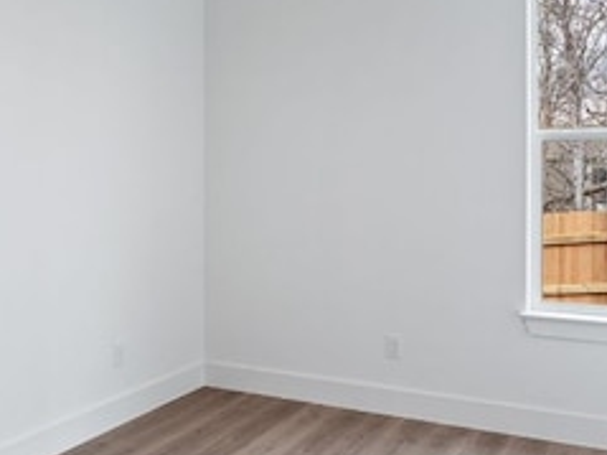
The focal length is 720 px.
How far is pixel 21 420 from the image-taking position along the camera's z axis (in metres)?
3.35

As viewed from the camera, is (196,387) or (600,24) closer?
(600,24)

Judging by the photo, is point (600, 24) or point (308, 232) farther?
point (308, 232)

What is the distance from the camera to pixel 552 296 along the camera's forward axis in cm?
370

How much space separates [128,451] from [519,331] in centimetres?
202

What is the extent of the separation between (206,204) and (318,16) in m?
1.36

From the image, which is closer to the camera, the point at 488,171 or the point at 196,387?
the point at 488,171

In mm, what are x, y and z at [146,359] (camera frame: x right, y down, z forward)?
(-874, 728, 4107)

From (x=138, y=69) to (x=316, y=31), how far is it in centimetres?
103

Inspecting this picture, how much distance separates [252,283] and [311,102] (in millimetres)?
1152

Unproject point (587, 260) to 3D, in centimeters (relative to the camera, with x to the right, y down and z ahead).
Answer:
(145, 16, 364)

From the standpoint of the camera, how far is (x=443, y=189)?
12.6 feet

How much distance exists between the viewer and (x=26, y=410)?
11.1 feet

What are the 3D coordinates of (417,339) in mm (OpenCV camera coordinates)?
(631, 599, 3950)

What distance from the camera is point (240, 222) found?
444 cm

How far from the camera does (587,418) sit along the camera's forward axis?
355 cm

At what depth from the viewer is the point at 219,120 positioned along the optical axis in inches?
176

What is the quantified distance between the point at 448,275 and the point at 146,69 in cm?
202

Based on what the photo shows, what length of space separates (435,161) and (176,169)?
1543 mm

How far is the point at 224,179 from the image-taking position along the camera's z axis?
4485 mm

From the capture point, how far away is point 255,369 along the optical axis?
14.5 feet
